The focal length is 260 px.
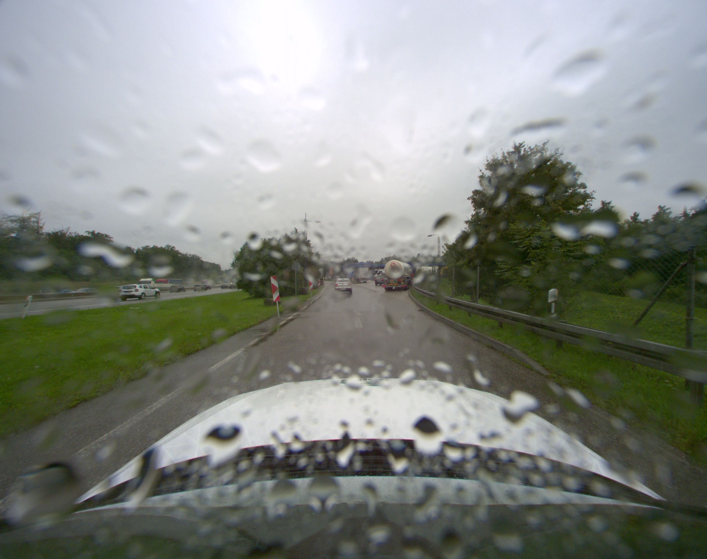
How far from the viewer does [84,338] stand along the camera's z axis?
6492 millimetres

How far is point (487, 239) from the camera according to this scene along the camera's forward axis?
1417 cm

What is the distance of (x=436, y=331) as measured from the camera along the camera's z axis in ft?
24.5

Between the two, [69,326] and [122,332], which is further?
[69,326]

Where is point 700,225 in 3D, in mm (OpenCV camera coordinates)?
(71233, -10691, 55109)

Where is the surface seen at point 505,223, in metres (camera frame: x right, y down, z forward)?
(8.34, -3.03, 15.03)

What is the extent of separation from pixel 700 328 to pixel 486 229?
28.3 m

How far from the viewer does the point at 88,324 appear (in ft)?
35.4

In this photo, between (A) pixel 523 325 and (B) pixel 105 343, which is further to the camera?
(B) pixel 105 343

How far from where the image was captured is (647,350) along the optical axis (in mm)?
25125

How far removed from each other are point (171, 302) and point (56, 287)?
238ft

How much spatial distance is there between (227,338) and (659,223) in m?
89.8

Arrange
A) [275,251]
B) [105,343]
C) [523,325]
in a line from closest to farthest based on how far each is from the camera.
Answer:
[523,325]
[105,343]
[275,251]

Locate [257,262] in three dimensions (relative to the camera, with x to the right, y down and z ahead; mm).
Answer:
(-8391, -1239, 21896)

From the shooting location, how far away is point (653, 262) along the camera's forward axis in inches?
2326

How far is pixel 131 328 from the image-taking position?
25.3 ft

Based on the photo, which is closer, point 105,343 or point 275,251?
point 105,343

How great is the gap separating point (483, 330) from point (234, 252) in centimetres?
2163

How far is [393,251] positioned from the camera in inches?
1110

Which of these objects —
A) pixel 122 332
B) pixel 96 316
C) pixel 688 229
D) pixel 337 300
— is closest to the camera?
pixel 122 332

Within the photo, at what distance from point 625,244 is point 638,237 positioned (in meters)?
2.99

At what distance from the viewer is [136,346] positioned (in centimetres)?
569

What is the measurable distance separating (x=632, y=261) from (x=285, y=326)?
89.4 metres
